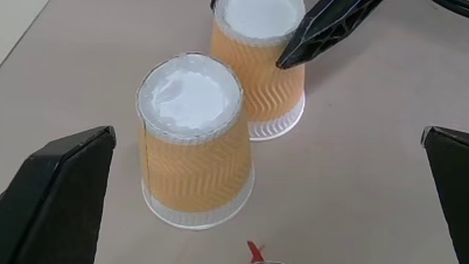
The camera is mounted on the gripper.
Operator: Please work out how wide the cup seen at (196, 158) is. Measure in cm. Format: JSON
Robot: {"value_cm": 5.6}
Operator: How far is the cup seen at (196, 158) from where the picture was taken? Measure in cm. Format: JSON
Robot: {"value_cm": 22.1}
